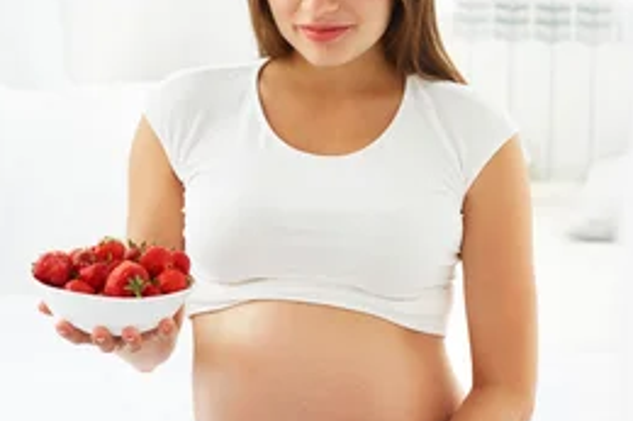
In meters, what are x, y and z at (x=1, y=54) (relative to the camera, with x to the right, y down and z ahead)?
(-0.48, -0.24, 2.64)

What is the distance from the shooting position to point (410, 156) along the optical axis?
1.42 meters

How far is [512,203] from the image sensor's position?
1428 mm

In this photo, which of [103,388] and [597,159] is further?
[597,159]

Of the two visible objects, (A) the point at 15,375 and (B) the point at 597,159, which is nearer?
(A) the point at 15,375

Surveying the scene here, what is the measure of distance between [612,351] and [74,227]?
165 centimetres

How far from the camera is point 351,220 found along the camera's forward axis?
1.40 m

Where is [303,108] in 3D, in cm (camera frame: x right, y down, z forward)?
(-1, -9, 147)

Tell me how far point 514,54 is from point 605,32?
0.15 metres

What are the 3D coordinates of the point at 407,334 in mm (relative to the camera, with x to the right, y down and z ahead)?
(76, 104, 1409)

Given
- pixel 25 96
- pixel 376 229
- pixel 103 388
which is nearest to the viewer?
pixel 376 229

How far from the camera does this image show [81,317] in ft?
4.29

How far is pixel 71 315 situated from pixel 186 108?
0.27 meters

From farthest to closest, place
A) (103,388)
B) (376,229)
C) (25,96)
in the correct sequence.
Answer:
(25,96) → (103,388) → (376,229)

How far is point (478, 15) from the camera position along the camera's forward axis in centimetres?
266

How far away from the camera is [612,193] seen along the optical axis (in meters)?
2.49

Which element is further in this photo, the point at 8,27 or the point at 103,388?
the point at 8,27

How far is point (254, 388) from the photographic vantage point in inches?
54.8

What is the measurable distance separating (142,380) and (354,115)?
0.67 metres

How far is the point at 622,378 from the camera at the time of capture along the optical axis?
74 cm

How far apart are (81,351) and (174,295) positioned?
33.1 inches

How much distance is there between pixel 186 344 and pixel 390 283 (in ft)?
2.60

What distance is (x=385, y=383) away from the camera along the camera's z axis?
1.38m
